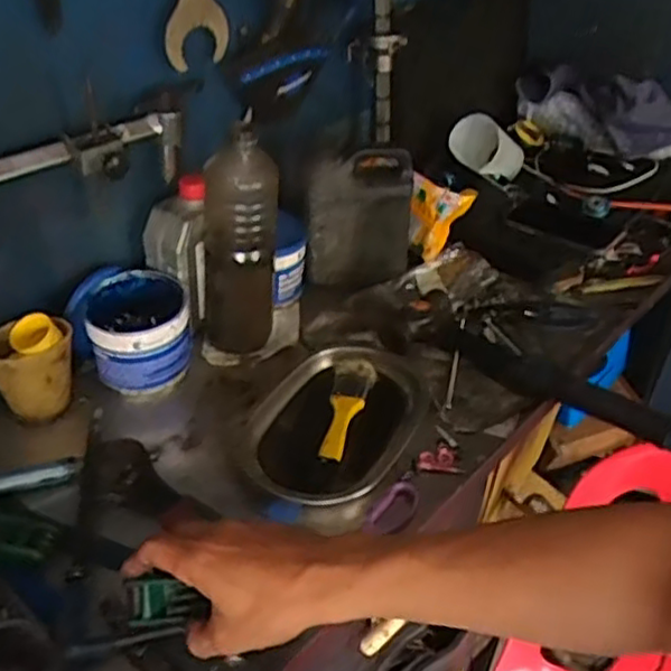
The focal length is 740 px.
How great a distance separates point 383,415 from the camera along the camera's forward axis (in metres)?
0.82

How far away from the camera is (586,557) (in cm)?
44.1

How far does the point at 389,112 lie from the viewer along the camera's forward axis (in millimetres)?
973

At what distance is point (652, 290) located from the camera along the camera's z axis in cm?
97.3

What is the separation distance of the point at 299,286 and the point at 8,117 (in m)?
0.39

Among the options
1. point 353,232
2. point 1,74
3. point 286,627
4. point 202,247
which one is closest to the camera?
point 286,627

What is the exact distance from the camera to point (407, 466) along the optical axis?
2.422ft

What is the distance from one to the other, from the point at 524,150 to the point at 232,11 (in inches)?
22.52

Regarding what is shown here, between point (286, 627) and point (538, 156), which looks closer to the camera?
point (286, 627)

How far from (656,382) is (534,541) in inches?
36.75

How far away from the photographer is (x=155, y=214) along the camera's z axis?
80.8 cm

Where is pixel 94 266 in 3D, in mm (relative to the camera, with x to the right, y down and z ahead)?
(-263, -78, 829)

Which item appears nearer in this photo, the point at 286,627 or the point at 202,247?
the point at 286,627

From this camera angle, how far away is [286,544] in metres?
0.51

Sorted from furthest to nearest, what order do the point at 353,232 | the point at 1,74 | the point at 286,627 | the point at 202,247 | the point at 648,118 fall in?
the point at 648,118 → the point at 353,232 → the point at 202,247 → the point at 1,74 → the point at 286,627

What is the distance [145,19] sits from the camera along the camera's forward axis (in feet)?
2.28

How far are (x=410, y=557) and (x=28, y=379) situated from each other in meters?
0.44

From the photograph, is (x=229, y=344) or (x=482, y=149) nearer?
(x=229, y=344)

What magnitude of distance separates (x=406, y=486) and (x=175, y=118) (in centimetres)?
43.6

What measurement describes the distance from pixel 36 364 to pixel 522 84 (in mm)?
804

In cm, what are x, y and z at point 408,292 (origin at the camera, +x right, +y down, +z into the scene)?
(9.5, -5.6, 95.4)

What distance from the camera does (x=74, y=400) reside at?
795 mm

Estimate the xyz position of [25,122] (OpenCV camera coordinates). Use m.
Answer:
(-0.274, -0.189, 0.662)
